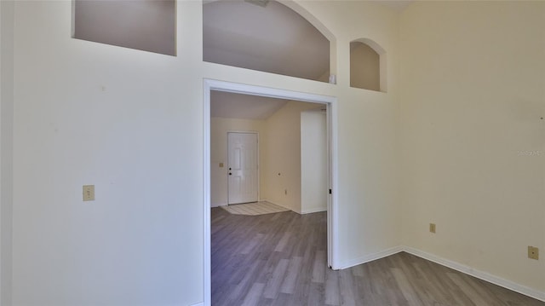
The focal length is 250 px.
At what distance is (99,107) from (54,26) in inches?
23.1

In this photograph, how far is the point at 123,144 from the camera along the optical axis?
6.26ft

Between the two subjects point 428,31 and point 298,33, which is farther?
point 298,33

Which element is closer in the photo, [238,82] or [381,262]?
[238,82]

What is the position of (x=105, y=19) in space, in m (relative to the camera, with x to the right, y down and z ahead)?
(-2.01, -1.61, 2.96)

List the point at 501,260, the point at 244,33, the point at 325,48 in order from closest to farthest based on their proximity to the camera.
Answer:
the point at 501,260 < the point at 244,33 < the point at 325,48

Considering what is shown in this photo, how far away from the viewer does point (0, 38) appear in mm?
1473

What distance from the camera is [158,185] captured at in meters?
2.03

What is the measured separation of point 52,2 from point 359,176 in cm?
333

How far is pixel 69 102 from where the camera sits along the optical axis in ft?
5.71

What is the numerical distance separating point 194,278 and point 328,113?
7.53ft

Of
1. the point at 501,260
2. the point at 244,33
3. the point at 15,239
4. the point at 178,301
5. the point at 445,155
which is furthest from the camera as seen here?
the point at 244,33

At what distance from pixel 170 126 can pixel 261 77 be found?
1.02 metres

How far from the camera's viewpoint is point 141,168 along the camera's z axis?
1.97 metres

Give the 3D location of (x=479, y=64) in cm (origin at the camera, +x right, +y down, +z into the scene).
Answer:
(235, -100, 279)

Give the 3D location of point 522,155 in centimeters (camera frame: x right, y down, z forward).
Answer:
(251, 3, 247)

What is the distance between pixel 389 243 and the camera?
11.4 ft

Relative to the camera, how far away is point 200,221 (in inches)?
85.9

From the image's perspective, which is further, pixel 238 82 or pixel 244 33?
pixel 244 33

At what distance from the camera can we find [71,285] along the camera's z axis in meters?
1.75

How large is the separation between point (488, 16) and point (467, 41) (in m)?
0.27

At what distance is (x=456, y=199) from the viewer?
9.86ft

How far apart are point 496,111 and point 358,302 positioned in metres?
2.47
